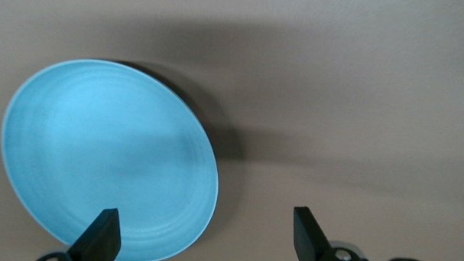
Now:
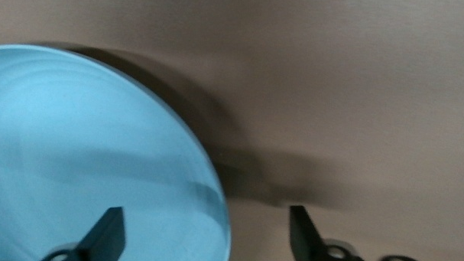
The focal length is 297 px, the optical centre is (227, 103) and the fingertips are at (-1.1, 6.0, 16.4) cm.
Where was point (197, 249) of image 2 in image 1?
[196, 200]
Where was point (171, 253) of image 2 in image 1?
[178, 206]
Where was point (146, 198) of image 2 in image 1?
[161, 167]
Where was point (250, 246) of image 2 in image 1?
[235, 195]
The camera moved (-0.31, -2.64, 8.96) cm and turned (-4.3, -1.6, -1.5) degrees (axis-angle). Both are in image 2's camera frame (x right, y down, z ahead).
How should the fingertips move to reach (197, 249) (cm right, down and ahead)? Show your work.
In image 1: (196, 200)
Lens distortion: small
Without the rotation = (196, 200) rotated by (4.3, 1.6, 1.5) degrees = (203, 175)
Disparity in y = 175 − 249 = -74 px
Pixels from centre = 175 − 103 = 72 px
Depth = (focal length × move down − pixels from centre × move ahead) / disparity = (297 × (-2.64) − 72 × 8.96) / (-74) = (-784.08 − 645.12) / (-74) = -1429.2 / (-74) = 19.3 cm
Right of the camera = (x − centre x) × depth / focal length = (197 − 227) × 19.3 / 297 = -1.9 cm
Down from the camera = (y − centre y) × depth / focal length = (249 − 103) × 19.3 / 297 = 9.5 cm
From the fingertips = (right, down, depth) − fingertips = (-1.9, 9.5, 19.3) − (-1.1, 6.0, 16.4) = (-0.8, 3.5, 2.9) cm
Between the fingers? no
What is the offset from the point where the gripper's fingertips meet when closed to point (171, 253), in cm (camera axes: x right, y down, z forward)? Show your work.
In image 1: (178, 206)
Lens distortion: small
Without the rotation = (178, 206) rotated by (4.3, 1.6, 1.5) degrees = (185, 180)
Disparity in y = 180 − 253 = -73 px
Pixels from centre = 180 − 103 = 77 px
Depth = (focal length × move down − pixels from centre × move ahead) / disparity = (297 × (-2.64) − 77 × 8.96) / (-73) = (-784.08 − 689.92) / (-73) = -1474 / (-73) = 20.2 cm
Right of the camera = (x − centre x) × depth / focal length = (171 − 227) × 20.2 / 297 = -3.8 cm
Down from the camera = (y − centre y) × depth / focal length = (253 − 103) × 20.2 / 297 = 10.2 cm
From the fingertips = (right, down, depth) − fingertips = (-3.8, 10.2, 20.2) − (-1.1, 6.0, 16.4) = (-2.7, 4.2, 3.8) cm
Between the fingers? no
